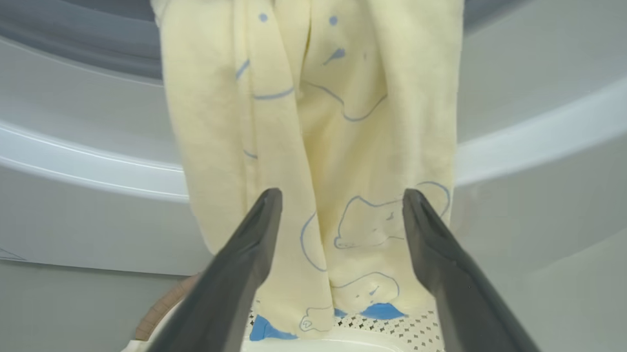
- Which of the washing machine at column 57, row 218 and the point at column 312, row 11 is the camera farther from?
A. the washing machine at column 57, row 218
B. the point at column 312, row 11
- A
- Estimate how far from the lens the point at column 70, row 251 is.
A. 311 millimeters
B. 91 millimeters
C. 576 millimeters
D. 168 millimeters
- A
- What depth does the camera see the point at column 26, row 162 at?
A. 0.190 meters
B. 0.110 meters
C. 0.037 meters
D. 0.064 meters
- A
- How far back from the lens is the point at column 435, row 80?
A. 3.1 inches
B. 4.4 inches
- B
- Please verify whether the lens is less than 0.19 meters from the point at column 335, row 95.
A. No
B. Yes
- B
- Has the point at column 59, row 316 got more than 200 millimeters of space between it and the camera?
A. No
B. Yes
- B
